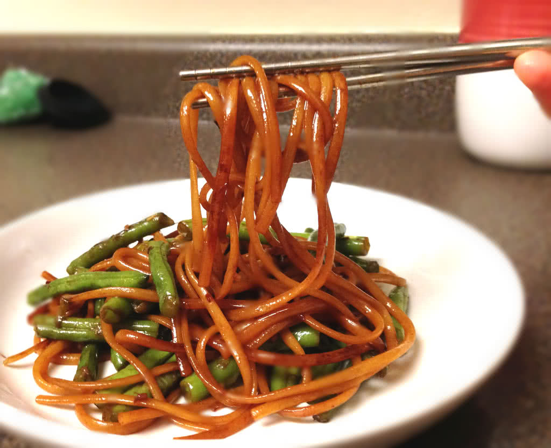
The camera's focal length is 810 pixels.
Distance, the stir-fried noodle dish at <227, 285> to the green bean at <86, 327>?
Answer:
About 65 mm.
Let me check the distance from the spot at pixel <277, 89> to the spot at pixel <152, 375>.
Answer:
About 124 mm.
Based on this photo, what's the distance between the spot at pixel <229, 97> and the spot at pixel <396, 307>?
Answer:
About 116 mm.
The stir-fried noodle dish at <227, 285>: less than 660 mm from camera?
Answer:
Yes.
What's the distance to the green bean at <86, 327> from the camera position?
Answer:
About 345 mm.
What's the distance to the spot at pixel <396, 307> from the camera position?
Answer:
About 350 mm.
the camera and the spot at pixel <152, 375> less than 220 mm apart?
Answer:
No.
